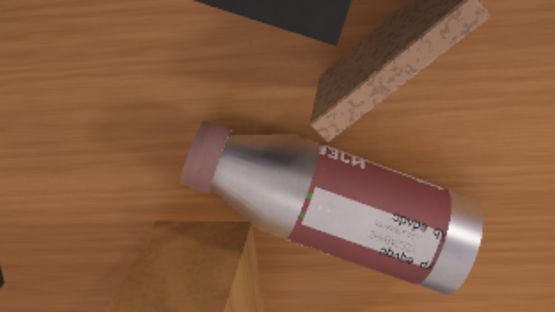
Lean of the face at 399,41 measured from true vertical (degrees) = 1
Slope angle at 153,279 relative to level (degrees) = 90
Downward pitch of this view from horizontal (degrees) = 59
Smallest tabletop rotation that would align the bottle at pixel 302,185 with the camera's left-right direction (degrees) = 18
